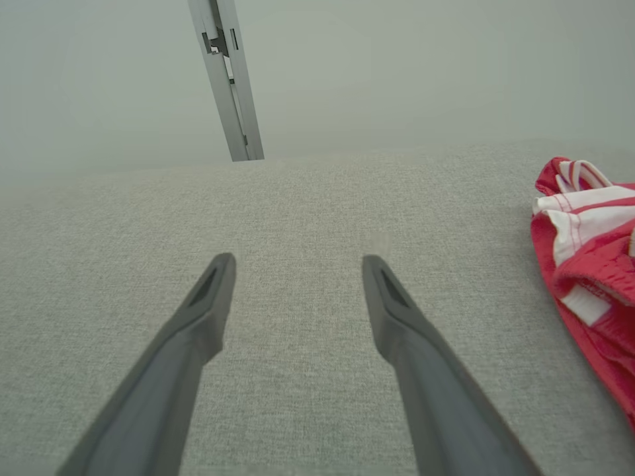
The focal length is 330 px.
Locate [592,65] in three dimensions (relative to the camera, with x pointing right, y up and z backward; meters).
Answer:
(0.501, 0.316, -0.621)

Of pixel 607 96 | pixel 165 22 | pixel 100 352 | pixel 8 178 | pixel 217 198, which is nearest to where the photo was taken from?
pixel 100 352

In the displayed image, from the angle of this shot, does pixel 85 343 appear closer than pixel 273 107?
Yes

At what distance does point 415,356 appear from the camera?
0.07m

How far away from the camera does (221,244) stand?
26.8 cm

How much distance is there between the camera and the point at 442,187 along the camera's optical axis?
317 mm

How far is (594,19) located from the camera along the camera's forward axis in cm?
57.8

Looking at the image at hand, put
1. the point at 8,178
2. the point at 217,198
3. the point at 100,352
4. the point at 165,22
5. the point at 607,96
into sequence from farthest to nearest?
the point at 8,178 → the point at 607,96 → the point at 165,22 → the point at 217,198 → the point at 100,352

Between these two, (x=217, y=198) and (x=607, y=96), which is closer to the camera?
(x=217, y=198)

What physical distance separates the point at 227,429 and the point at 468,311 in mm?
150

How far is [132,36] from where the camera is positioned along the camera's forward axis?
0.59m

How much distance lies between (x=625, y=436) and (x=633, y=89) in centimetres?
77.0

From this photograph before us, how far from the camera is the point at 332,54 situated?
0.61m

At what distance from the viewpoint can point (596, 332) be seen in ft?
0.57

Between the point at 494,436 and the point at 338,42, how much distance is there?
0.67m

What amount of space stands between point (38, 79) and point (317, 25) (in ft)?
1.96

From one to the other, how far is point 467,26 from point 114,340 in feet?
2.31

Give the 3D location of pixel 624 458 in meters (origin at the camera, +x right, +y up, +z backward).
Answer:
(0.129, -0.093, -0.142)

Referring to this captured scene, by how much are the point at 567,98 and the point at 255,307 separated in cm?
74.9

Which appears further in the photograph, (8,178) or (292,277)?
(8,178)

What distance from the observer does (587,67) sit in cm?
62.3

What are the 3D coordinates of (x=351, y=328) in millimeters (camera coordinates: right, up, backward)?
(20, -54, -199)

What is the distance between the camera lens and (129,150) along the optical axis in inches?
28.57
